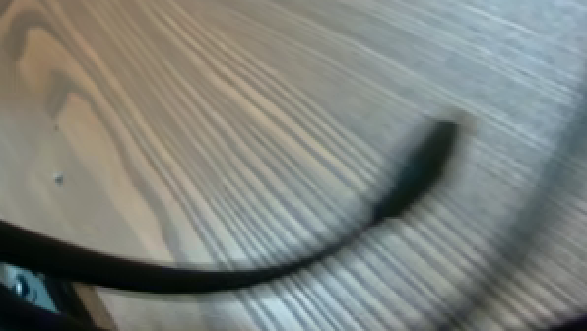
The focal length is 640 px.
Prompt: Compared with the surface at x=479, y=73, is the surface at x=91, y=36 closer to the camera?
Response: no

Prompt: Tell me the distance from the viewpoint to the surface at x=105, y=22. In centimetres, please. Reply in plain English.
Response: Roughly 49.6 cm from the viewpoint.

Prompt: how far away is the surface at x=465, y=81 from the camera in this shot
In centimetres, please. Reply in plain English.
Response: 27.5 cm.

Prompt: Does the camera see the surface at x=213, y=93 from a shorter distance than the surface at x=426, y=115?
Response: no

